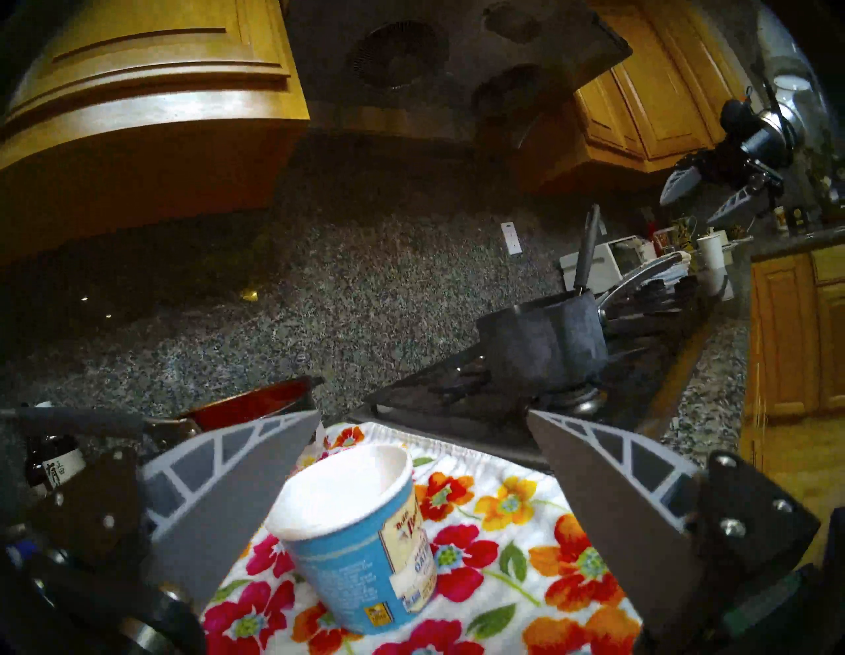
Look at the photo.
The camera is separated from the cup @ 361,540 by 14.3 centimeters.
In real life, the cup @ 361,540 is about 11.0 centimeters long.
